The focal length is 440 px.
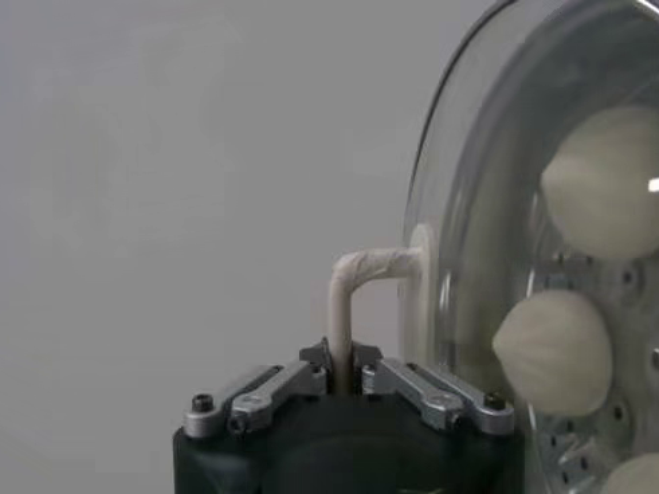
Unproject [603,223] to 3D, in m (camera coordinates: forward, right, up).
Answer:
(0.212, 0.129, 0.011)

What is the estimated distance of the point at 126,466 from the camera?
1.485 ft

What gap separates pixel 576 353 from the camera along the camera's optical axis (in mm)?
231

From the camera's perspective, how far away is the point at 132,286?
0.469 metres

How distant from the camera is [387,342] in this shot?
498 millimetres

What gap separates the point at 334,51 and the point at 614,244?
41.6 centimetres

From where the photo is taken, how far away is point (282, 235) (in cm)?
49.8

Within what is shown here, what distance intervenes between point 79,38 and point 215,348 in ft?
1.259

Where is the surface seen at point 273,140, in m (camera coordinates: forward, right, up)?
(0.510, -0.066, 0.123)

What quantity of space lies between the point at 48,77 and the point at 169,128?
145 mm

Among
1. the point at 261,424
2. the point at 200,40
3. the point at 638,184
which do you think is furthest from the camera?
the point at 200,40

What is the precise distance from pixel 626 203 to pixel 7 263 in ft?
1.767

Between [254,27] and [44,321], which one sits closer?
[44,321]

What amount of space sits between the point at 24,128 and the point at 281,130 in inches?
11.09

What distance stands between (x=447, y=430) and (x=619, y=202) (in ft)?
0.444

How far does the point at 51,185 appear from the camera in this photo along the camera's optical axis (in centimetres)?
46.5

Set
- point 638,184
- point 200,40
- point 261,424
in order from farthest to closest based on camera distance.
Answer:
point 200,40 → point 638,184 → point 261,424

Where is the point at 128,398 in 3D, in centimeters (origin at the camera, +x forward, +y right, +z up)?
(45.9, -21.4, -16.0)

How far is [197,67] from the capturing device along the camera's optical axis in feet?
1.667

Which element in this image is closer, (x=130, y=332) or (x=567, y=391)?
(x=567, y=391)

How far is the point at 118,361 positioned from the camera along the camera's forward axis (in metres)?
0.460

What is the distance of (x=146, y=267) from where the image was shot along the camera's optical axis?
1.552 feet

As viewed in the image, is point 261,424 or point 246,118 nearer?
point 261,424
